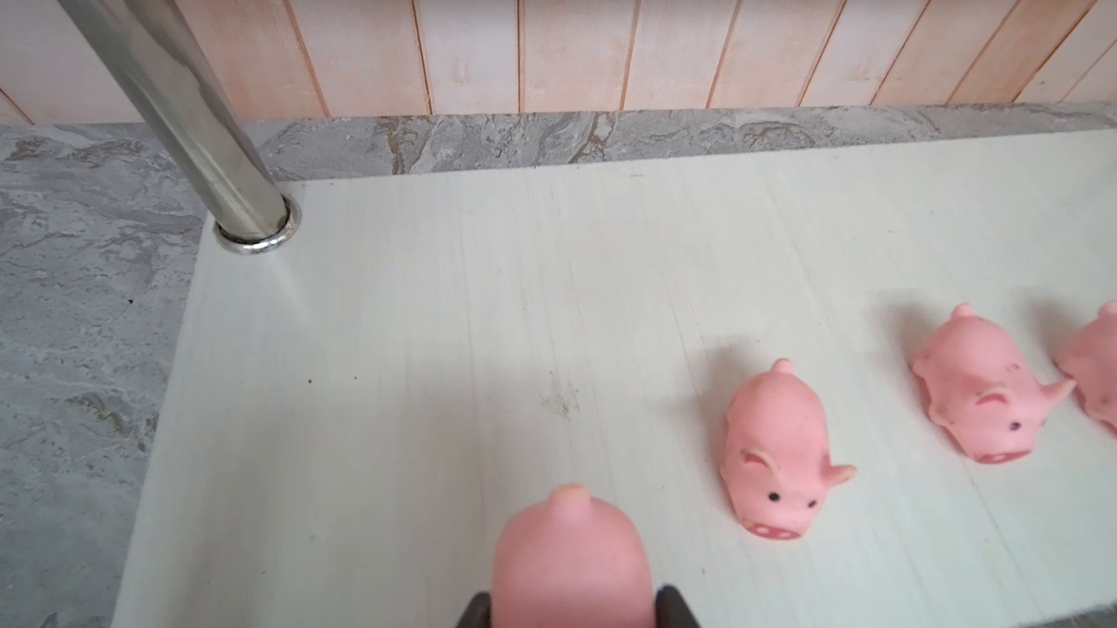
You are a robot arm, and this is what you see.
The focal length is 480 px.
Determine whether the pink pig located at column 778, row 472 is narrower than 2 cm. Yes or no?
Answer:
no
